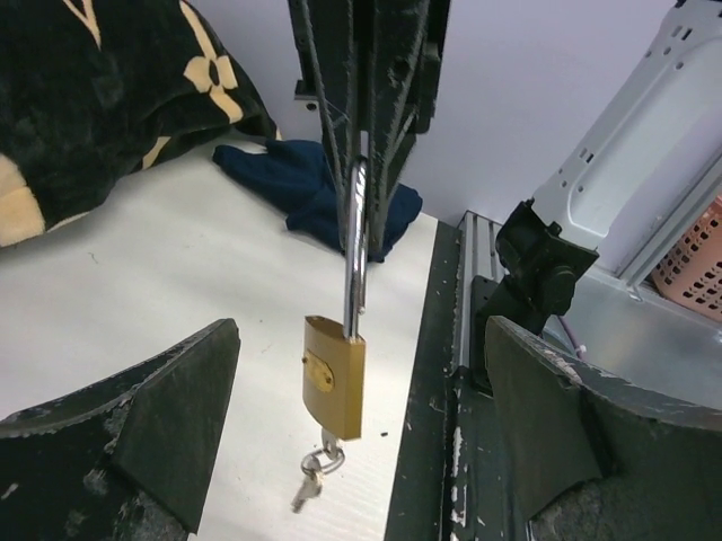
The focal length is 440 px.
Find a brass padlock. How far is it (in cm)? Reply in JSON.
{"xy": [334, 360], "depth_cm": 19.4}
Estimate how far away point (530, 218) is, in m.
0.417
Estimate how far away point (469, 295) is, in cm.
54.6
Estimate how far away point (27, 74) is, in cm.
31.1
